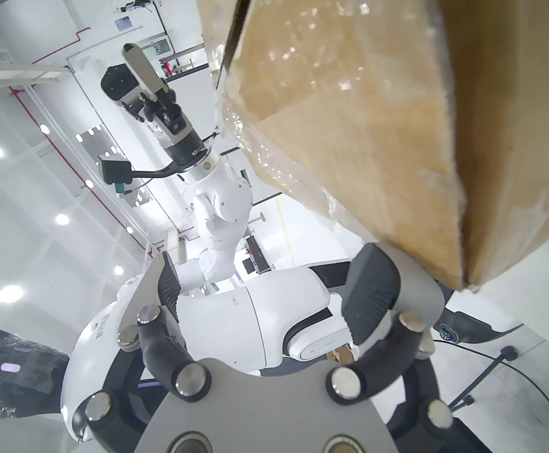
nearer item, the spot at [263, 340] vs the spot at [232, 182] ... The spot at [232, 182].
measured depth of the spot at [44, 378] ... 0.43 metres.
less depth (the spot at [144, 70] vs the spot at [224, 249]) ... The spot at [144, 70].
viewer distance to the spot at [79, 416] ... 0.35 metres.
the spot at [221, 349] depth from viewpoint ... 0.47 metres.
